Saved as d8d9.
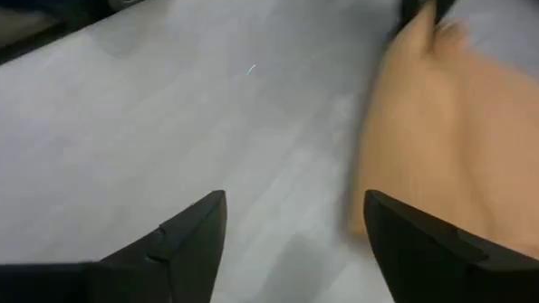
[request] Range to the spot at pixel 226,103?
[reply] 150 mm
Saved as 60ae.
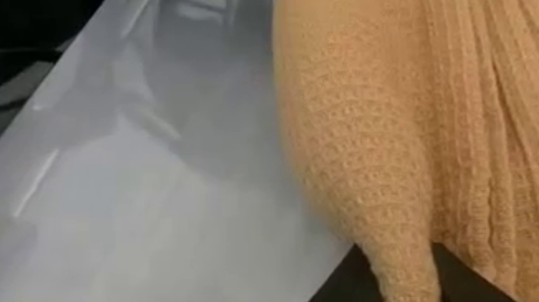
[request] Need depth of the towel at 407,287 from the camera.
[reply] 81 mm
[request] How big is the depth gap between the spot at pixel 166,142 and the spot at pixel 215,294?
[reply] 45 mm
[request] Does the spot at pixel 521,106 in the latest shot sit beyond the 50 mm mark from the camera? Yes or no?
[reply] Yes
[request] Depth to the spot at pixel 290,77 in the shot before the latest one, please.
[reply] 175 mm
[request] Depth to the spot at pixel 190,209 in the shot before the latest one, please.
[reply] 86 mm
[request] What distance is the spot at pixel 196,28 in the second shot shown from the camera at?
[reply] 211 mm
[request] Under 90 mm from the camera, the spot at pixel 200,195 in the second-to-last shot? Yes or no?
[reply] No
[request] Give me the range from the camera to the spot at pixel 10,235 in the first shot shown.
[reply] 95 mm
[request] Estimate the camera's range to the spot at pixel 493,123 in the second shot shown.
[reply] 118 mm
